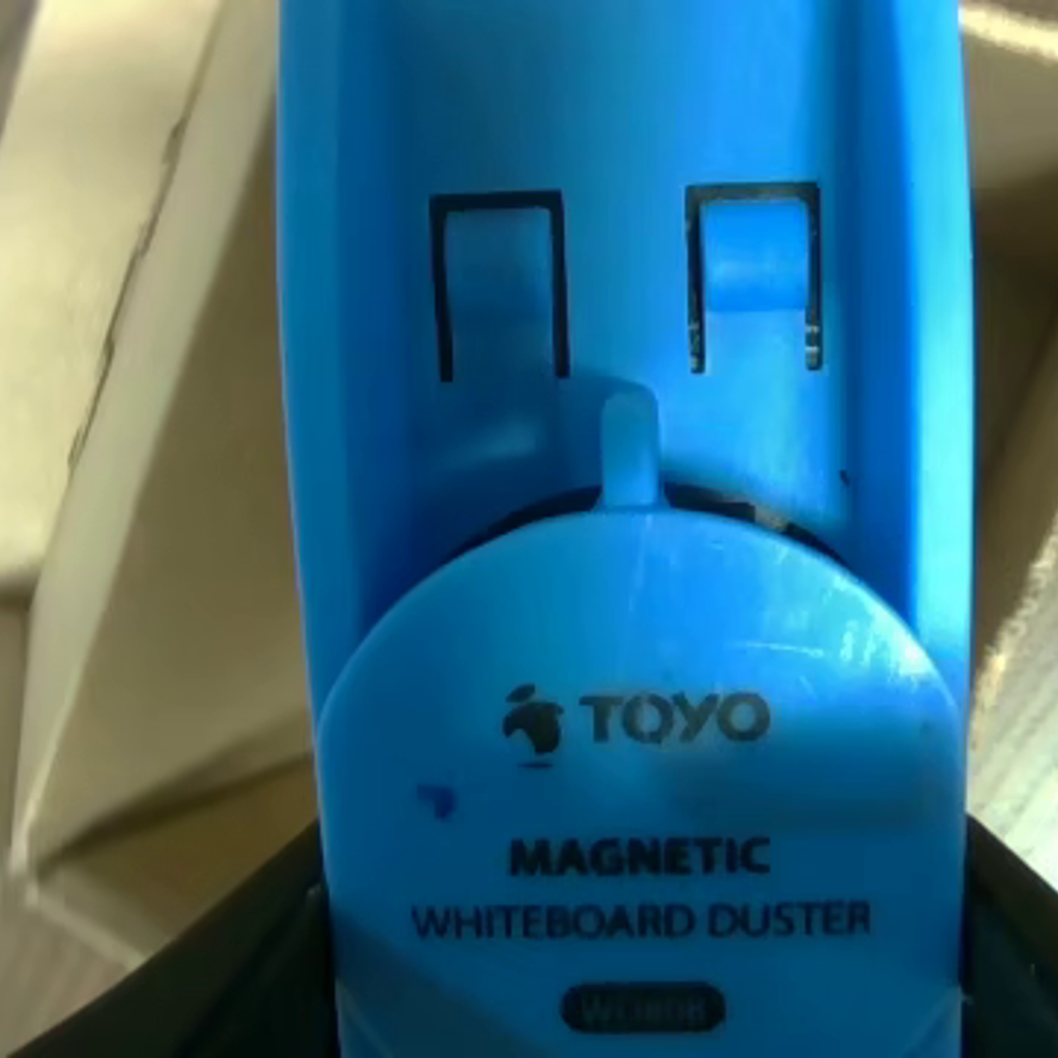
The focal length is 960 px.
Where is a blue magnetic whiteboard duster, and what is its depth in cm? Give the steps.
Pixel: (624, 192)
Edge pixels: (298, 529), (971, 529)
Size in the image = 971 - 298 = 673 px
Physical size ≈ 5.3 cm
Depth = focal length · physical size / size in the image = 960 · 5.3 / 673 = 7.6 cm
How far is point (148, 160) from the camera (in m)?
0.261
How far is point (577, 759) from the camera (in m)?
0.072
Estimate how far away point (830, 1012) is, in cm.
7.4
